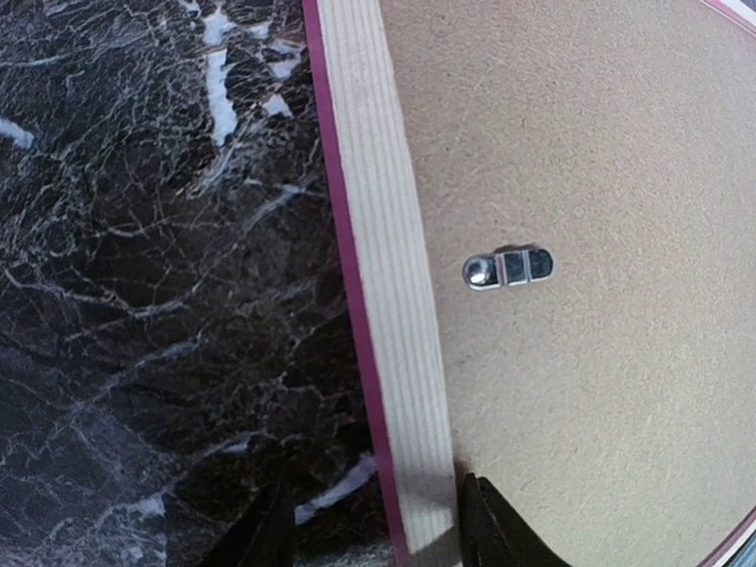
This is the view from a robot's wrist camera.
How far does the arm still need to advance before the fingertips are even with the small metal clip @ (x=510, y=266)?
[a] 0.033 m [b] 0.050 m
a
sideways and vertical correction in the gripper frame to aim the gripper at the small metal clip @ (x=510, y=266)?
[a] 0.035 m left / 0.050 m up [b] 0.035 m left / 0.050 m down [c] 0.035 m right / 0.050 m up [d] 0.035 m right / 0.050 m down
c
